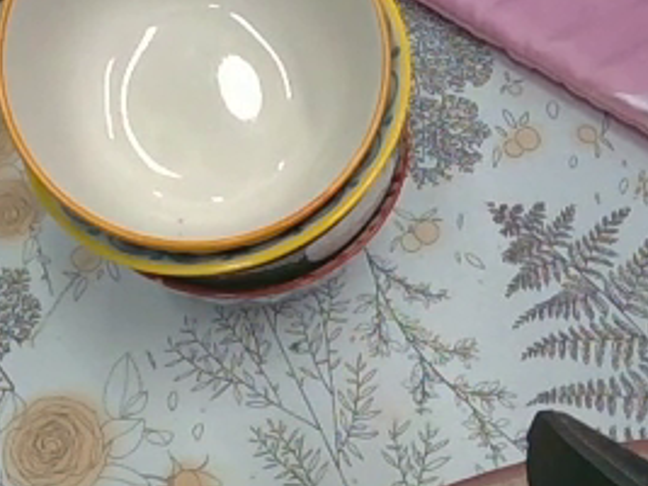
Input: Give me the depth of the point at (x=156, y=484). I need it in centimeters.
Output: Roughly 33.4 cm.
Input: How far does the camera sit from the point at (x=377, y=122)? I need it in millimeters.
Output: That's 275 mm.
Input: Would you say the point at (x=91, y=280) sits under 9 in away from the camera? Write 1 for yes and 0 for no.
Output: 0
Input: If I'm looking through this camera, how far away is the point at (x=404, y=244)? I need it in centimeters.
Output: Somewhere near 37.6 cm.
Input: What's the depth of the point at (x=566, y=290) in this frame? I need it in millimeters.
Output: About 365 mm from the camera.
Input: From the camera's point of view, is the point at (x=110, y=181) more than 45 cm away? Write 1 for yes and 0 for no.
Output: 0
